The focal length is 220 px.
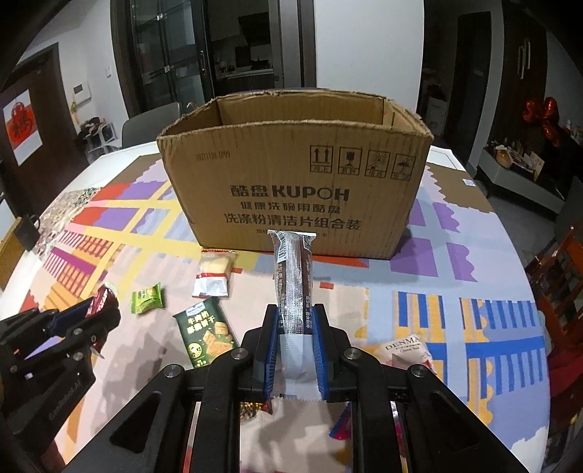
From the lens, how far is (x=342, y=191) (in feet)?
0.586

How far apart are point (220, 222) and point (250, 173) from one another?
0.074 m

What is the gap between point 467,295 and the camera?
204 mm

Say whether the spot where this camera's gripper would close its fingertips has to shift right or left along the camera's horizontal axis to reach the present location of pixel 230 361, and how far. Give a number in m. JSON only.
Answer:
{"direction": "left", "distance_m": 0.023}

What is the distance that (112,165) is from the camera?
1.904 feet

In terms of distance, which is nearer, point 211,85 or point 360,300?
point 360,300

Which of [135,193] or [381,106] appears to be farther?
[135,193]

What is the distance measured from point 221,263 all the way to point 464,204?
40.6 cm

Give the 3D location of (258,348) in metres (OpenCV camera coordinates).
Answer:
(-0.013, 0.035, 0.076)

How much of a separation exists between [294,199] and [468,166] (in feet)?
9.301

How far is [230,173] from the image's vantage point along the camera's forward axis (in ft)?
0.581

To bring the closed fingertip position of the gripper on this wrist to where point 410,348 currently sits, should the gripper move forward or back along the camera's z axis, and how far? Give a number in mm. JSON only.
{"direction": "forward", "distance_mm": 19}

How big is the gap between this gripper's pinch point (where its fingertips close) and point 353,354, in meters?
0.060

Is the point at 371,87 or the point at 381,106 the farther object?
the point at 371,87

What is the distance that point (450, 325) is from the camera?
0.184 metres

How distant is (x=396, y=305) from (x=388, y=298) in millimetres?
11

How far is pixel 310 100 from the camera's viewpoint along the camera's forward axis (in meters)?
0.240

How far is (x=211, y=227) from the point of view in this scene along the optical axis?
0.774 ft

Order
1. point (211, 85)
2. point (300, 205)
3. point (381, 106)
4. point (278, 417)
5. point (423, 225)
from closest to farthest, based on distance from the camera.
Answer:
point (278, 417), point (300, 205), point (381, 106), point (423, 225), point (211, 85)

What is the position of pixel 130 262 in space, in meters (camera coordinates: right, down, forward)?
(-0.238, 0.017, 0.261)

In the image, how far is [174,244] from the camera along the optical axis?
0.278 m

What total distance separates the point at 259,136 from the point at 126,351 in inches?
9.99

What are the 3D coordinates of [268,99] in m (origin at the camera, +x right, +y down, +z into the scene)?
(-0.035, -0.197, 0.243)

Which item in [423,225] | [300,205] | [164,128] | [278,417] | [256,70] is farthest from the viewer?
[256,70]

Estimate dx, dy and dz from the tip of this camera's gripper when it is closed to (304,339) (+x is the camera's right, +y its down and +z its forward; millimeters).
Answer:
(4, 6, -28)

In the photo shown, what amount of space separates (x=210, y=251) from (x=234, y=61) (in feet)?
13.006

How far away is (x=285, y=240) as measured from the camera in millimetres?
137
